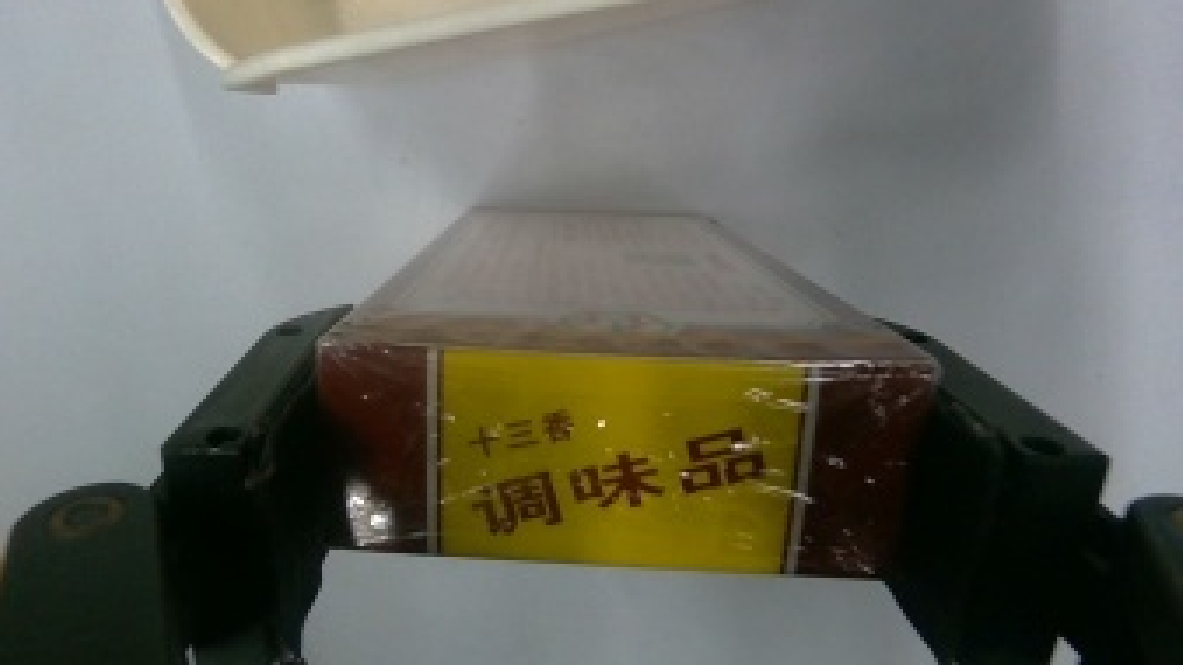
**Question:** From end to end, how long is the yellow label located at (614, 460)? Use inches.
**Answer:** approximately 1.4 inches

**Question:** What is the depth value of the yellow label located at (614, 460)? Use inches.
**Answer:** approximately 2.9 inches

